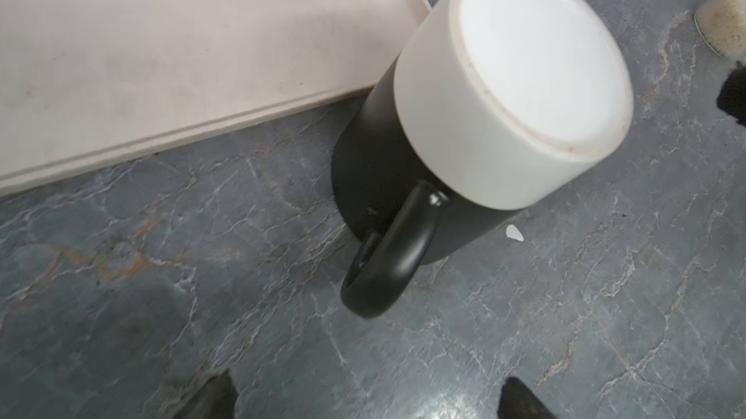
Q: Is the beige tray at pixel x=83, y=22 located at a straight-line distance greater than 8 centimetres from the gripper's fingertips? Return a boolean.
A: True
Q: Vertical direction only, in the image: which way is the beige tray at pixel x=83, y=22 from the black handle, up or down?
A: up
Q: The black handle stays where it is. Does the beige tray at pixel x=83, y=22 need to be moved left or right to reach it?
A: right
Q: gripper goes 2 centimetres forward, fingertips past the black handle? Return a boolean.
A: False
